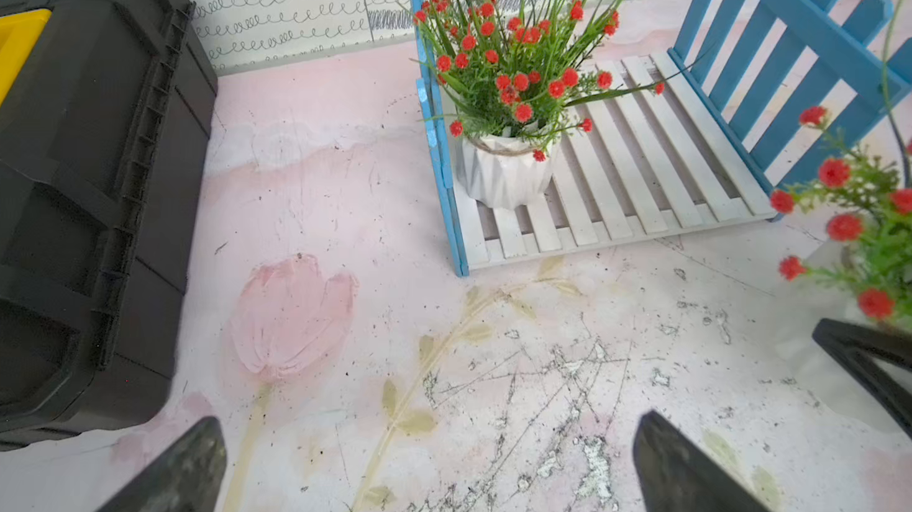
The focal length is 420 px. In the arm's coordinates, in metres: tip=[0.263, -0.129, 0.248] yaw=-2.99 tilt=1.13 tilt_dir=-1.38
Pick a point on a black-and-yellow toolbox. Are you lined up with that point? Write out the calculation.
Black-and-yellow toolbox: at (30, 90)
Where the gripper would land if lowered straight down: (458, 510)
Offset right in the image ≈ -0.269 m
Offset up in the image ≈ 0.206 m
Image right, in the arm's axes = (cos(yaw), sin(yaw)) = (cos(-2.99), sin(-2.99)) = (-0.989, -0.151)
Image up, in the arm's axes = (-sin(yaw), cos(yaw)) = (0.151, -0.989)
Move = offset right × image right + offset up × image up = -0.269 × (-0.989, -0.151) + 0.206 × (0.151, -0.989) = (0.297, -0.163) m
Target = tip + move = (0.263, -0.129) + (0.297, -0.163) = (0.560, -0.292) m
Distance to move = √(0.297² + (-0.163)²) = 0.339 m
Lined up (within 0.02 m)? 0.339 ≥ 0.02, so no
